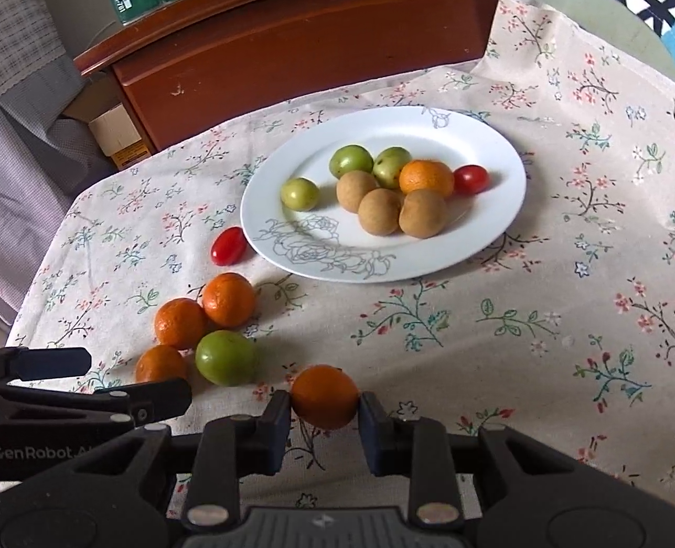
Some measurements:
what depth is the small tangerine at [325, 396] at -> 5.3 in
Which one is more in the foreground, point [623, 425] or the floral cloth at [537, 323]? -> point [623, 425]
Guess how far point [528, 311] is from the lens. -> 7.4 in
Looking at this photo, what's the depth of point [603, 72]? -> 8.8 in
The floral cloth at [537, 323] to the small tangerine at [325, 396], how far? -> 4.6 in
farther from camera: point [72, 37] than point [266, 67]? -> yes
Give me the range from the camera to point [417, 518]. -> 2.1 in
